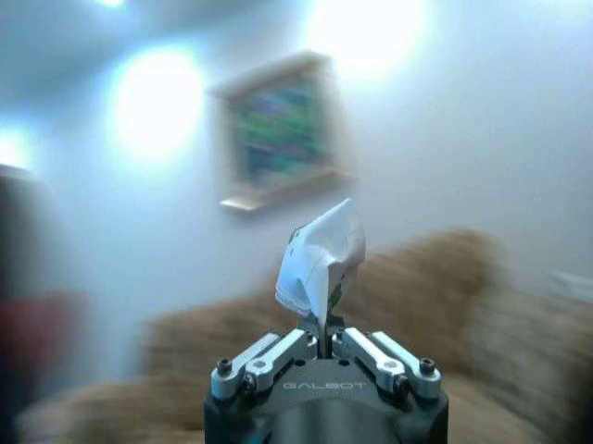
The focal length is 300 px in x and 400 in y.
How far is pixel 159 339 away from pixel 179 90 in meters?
1.337

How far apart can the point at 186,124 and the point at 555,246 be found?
2.400 m

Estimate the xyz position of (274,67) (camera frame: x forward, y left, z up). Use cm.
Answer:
(204.3, 16.0, 80.6)

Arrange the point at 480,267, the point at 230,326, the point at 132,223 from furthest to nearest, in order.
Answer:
the point at 132,223
the point at 230,326
the point at 480,267

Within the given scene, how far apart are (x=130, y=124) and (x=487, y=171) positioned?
2470 mm

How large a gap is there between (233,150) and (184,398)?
118.9 cm

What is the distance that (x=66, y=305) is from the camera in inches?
86.79

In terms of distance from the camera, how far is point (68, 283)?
2222 mm

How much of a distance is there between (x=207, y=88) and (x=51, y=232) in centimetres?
148.2

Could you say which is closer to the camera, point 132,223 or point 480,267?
point 480,267

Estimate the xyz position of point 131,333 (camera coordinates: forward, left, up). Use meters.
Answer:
(2.050, 1.145, -0.553)

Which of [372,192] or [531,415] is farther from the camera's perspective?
[372,192]

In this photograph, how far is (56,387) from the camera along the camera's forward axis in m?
2.137

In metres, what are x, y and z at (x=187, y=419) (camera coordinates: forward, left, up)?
(1.554, 0.575, -0.756)

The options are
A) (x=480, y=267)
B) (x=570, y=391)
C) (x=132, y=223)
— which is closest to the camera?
(x=570, y=391)

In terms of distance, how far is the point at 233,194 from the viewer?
80.24 inches

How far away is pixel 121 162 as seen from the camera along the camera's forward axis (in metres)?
2.242

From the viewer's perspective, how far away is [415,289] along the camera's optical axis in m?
1.472

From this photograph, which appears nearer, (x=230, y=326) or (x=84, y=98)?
(x=230, y=326)

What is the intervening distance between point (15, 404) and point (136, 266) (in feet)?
3.847

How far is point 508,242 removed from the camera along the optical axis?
5.681 ft

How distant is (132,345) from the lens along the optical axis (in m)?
2.032

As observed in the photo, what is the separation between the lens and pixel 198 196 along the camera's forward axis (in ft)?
6.848
